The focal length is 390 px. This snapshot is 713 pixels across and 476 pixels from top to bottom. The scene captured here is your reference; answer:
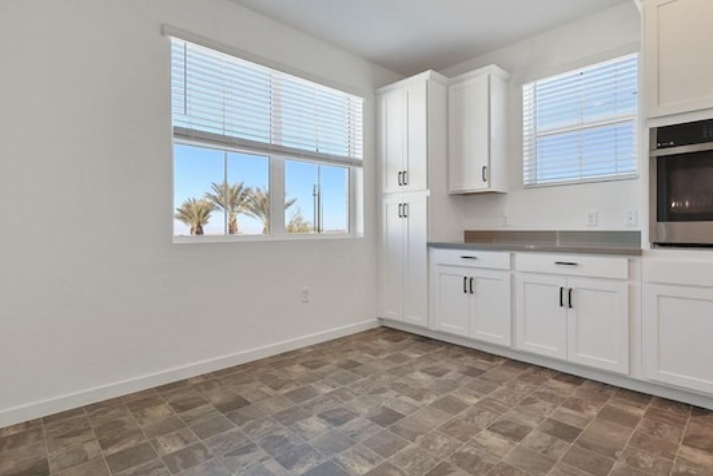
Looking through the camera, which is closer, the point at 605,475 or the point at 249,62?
the point at 605,475

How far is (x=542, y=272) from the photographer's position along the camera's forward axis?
2.84 metres

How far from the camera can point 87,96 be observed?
2.41 m

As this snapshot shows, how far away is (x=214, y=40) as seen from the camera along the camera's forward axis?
2910mm

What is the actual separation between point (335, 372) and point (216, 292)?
106 cm

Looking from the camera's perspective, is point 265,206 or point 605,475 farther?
point 265,206

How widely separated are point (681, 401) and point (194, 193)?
3456 mm

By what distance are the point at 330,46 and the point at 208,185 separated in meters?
1.74

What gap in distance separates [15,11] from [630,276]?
153 inches

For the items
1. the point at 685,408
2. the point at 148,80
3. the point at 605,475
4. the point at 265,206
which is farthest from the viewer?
the point at 265,206

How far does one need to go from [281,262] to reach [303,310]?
1.60 ft

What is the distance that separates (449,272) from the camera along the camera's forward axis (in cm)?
346

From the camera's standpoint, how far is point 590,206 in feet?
10.2

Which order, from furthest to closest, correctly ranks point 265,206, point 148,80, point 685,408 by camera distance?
1. point 265,206
2. point 148,80
3. point 685,408

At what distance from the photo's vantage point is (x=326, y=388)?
262 cm

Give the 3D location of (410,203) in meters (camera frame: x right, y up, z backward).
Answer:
(0.52, 0.33, -3.75)

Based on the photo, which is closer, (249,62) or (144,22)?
(144,22)

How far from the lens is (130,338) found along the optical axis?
259cm

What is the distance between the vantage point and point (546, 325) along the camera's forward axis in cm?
282

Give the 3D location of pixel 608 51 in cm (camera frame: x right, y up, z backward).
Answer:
(198, 147, -299)

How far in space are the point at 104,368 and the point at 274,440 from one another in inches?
49.5

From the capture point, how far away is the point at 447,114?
3.74 metres

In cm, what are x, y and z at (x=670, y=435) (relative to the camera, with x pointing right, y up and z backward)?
(159, -99, -193)
